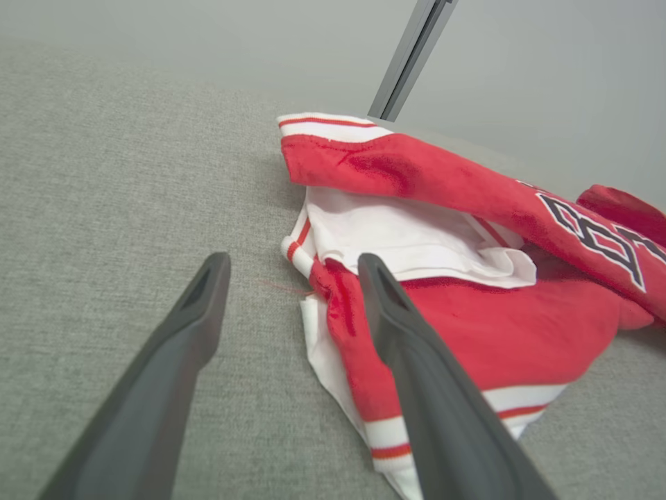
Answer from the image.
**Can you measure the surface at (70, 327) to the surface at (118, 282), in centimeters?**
About 2.4 cm

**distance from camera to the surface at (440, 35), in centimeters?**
About 60.3 cm

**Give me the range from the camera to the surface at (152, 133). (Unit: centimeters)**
About 20.7 cm

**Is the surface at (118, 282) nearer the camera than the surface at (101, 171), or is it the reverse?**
The surface at (118, 282)

